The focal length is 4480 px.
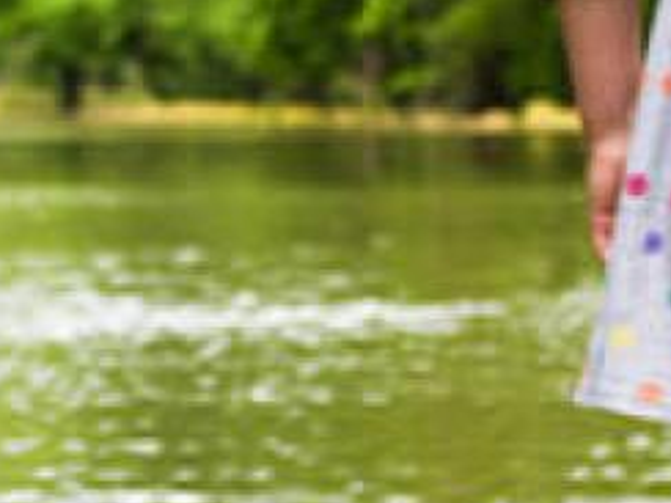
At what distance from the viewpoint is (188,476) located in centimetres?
1146

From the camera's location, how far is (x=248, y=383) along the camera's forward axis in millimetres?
14758

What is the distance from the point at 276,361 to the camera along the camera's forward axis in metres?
15.8

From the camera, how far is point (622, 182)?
426 cm

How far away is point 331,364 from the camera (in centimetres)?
1559

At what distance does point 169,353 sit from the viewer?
53.5 ft

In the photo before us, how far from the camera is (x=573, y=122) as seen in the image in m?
70.9

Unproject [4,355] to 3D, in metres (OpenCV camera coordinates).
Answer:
(-1.20, 0.38, 16.24)

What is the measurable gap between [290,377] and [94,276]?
24.4 ft

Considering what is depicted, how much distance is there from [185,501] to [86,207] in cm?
2320

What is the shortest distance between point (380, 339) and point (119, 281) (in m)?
5.01

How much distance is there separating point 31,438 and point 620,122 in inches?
335

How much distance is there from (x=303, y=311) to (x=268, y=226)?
10230 millimetres

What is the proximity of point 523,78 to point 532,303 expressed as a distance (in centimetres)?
5440

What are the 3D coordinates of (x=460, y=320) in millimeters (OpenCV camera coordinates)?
(506, 278, 18102)

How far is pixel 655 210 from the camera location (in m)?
4.21

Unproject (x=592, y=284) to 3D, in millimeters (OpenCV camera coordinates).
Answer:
(1198, 154, 20855)

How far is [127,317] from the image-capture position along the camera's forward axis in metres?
18.6
